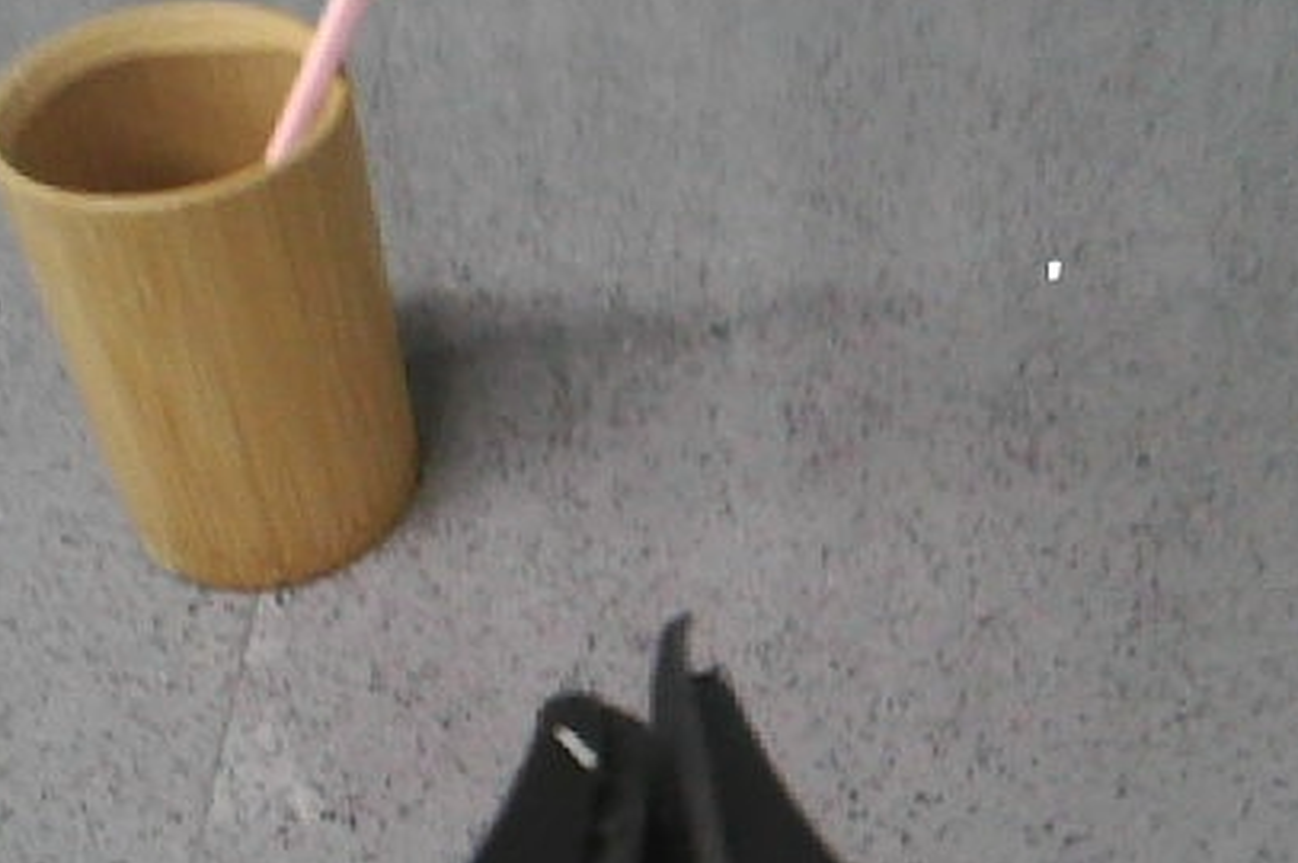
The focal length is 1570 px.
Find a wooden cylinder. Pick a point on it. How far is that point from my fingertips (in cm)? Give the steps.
Where the fingertips would meet: pixel (653, 810), depth ≈ 11.7 cm
Wooden cylinder: pixel (215, 286), depth ≈ 34.3 cm
Forward = object depth − fingertip depth = 34.3 − 11.7 = 22.6 cm
Right of the fingertips ≈ -8.9 cm
Down from the fingertips ≈ -5.2 cm
Distance = √(forward² + right² + down²) = √(22.6² + (-8.9)² + (-5.2)²) = 24.8 cm
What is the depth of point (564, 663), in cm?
39.5
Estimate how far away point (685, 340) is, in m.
0.48
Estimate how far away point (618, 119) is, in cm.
55.8
